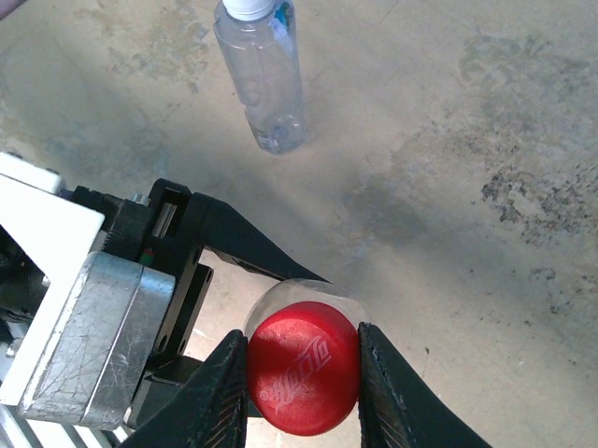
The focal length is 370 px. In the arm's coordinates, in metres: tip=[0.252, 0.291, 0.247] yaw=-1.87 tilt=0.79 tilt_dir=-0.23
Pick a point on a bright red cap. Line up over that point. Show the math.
Bright red cap: pixel (304, 367)
Where the gripper would land: (304, 346)
Gap right in the picture ≈ 0.000 m
Gap up in the picture ≈ -0.004 m
Picture right, in the arm's axes = (cos(yaw), sin(yaw)) = (cos(-1.87), sin(-1.87)) = (-0.295, -0.956)
Picture up, in the arm's axes = (-sin(yaw), cos(yaw)) = (0.956, -0.295)
Move = gap right * picture right + gap up * picture up = 0.000 * (-0.295, -0.956) + (-0.004) * (0.956, -0.295) = (-0.004, 0.001) m
New position = tip + move = (0.252, 0.291) + (-0.004, 0.001) = (0.248, 0.292) m
Distance to move = sqrt((-0.004)^2 + 0.001^2) = 0.004 m
Lined up to begin with (within 0.02 m)? 0.004 < 0.02, so yes
